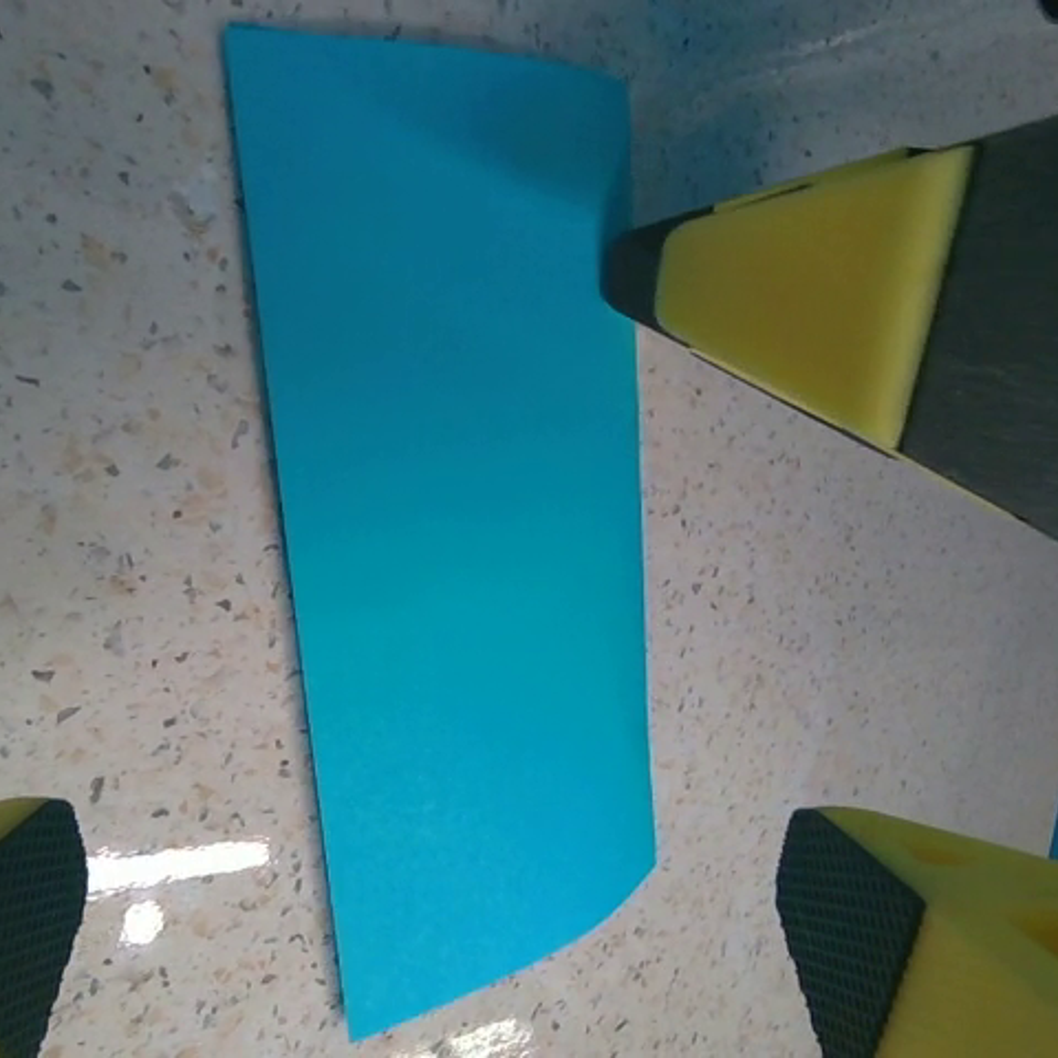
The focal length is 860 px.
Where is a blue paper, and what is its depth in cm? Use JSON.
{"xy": [435, 188], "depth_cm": 15.7}
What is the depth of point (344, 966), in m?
0.18
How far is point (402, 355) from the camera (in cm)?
15.8
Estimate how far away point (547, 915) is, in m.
0.21
